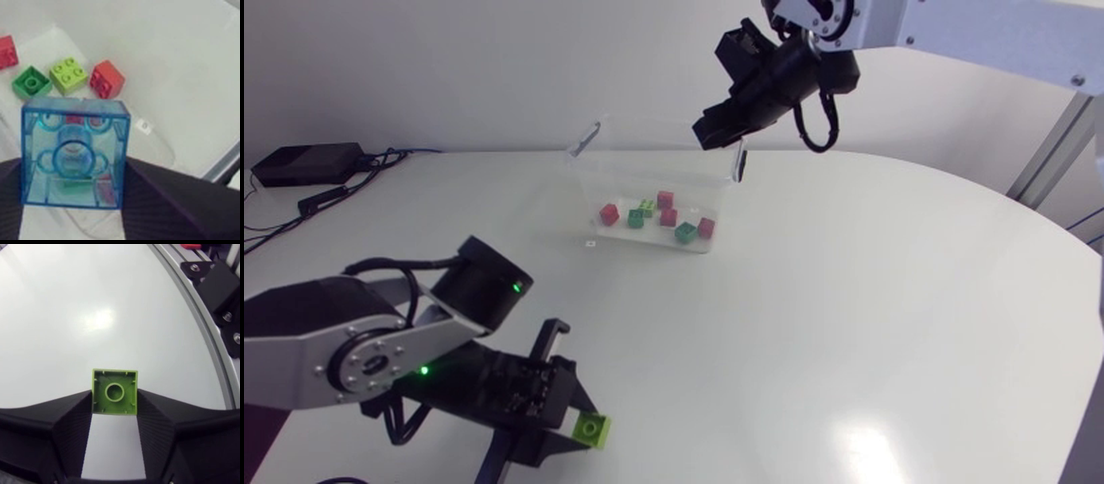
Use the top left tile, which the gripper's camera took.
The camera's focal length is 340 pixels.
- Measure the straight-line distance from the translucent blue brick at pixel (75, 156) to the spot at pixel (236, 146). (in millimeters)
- roughly 134 millimetres
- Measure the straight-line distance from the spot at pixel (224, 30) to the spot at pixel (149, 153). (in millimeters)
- roughly 171 millimetres
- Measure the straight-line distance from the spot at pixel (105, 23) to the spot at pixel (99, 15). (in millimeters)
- roughly 10 millimetres
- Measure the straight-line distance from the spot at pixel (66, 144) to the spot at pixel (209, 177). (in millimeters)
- roughly 119 millimetres
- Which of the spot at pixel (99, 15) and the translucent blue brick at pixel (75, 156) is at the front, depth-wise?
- the translucent blue brick at pixel (75, 156)
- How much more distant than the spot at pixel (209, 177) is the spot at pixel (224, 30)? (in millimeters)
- roughly 43 millimetres
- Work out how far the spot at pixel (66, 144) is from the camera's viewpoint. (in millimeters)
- roughly 100 millimetres
